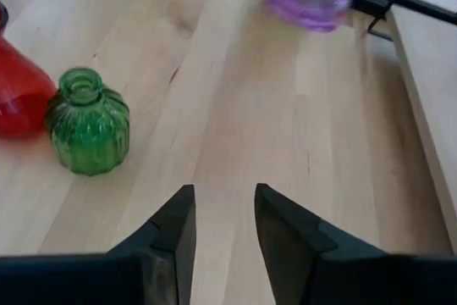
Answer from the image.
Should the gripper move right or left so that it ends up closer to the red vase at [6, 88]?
Left
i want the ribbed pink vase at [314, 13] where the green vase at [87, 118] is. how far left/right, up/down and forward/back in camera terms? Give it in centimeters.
Left: 16.5 cm, then down: 8.0 cm, then back: 1.1 cm
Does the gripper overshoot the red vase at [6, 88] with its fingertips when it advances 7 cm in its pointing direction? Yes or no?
No
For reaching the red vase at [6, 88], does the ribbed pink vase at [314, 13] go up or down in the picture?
Down
